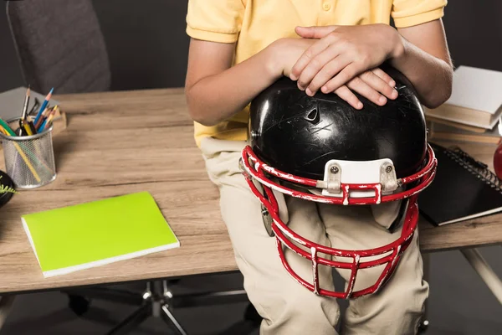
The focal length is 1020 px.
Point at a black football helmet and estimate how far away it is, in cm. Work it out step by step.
Position in the image: (339, 166)
Endpoints: (258, 95), (412, 233)
Size in pixels = sqrt((412 - 258)**2 + (233 - 95)**2) = 207 px
Actual size ~ 25.8 cm
Depth = focal length * actual size / size in pixels = 1020 * 25.8 / 207 = 127.1 cm
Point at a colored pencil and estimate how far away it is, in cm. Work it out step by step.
Position in the image: (43, 105)
Endpoints: (35, 126), (53, 87)
Size in pixels = sqrt((53 - 35)**2 + (126 - 87)**2) = 43 px
Actual size ~ 6.7 cm
Depth = focal length * actual size / size in pixels = 1020 * 6.7 / 43 = 158.9 cm
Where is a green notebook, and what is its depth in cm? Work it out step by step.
Position in the image: (98, 234)
Endpoints: (31, 242), (166, 224)
Size in pixels = sqrt((166 - 31)**2 + (242 - 224)**2) = 136 px
Actual size ~ 19.6 cm
Depth = focal length * actual size / size in pixels = 1020 * 19.6 / 136 = 147.0 cm
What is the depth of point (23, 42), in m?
1.99
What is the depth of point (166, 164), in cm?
167.5
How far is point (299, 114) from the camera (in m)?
1.29
